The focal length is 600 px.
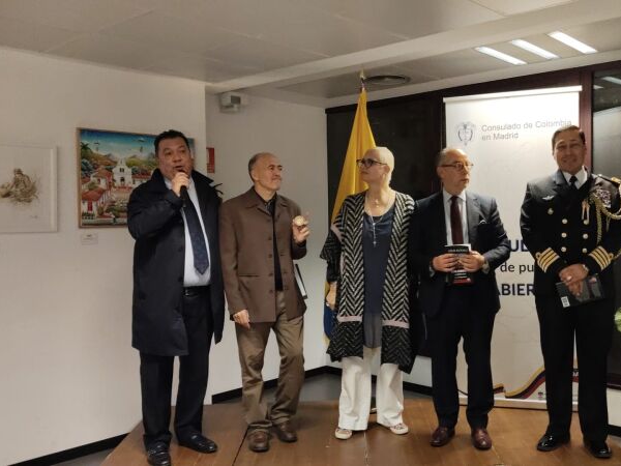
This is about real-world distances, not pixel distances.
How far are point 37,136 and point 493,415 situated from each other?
3418mm

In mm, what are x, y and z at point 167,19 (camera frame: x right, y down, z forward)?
(-742, -1107, 3113)

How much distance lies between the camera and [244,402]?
339 centimetres

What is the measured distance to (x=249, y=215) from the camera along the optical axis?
332 centimetres

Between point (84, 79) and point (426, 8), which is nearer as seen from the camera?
point (426, 8)

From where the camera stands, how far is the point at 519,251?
4.15 meters

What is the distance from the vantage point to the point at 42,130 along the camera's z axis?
12.6 feet

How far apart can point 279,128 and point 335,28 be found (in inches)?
93.2

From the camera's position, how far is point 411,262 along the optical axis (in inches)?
130

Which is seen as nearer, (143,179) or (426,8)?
(426,8)

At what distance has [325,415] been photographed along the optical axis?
3.89 m

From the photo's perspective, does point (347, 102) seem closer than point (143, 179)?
No

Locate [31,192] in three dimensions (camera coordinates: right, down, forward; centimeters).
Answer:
(-174, -26, 377)

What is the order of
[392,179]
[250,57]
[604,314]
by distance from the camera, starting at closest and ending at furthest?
[604,314] → [250,57] → [392,179]

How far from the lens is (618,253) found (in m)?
3.04

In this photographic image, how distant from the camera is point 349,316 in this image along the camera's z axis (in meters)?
3.36

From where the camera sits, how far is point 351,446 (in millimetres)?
3363

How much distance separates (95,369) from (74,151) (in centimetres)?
147

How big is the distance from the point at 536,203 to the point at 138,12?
7.47 feet

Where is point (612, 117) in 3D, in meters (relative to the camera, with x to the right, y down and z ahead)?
(2.16, -0.83, 4.26)

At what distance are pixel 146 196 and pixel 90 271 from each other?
3.88 feet

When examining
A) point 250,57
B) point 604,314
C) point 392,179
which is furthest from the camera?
point 392,179

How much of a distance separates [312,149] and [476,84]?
5.75 feet
